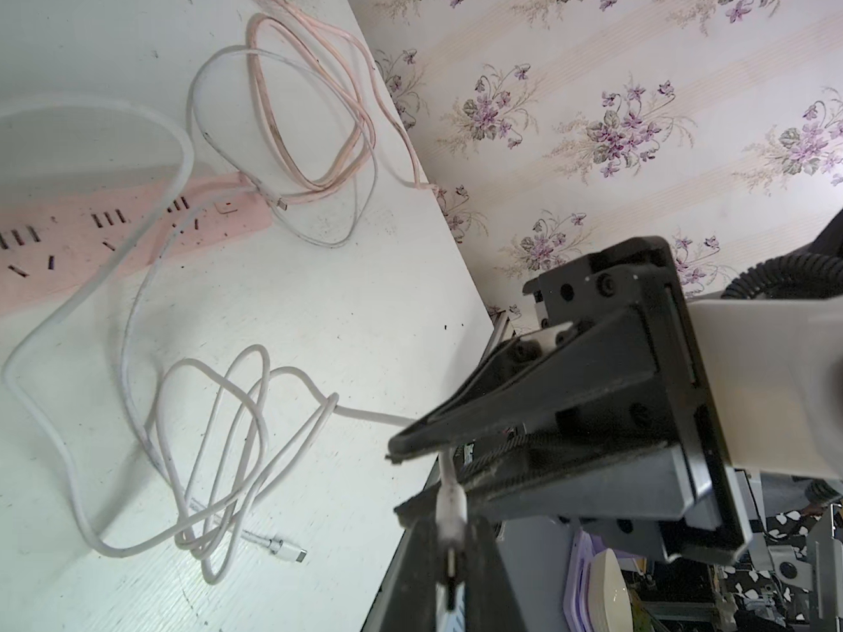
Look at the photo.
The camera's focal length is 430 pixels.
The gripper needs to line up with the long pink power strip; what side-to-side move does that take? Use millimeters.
left 203

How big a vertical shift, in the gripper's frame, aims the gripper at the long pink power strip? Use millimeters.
up 13

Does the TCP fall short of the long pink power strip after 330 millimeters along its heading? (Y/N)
N.

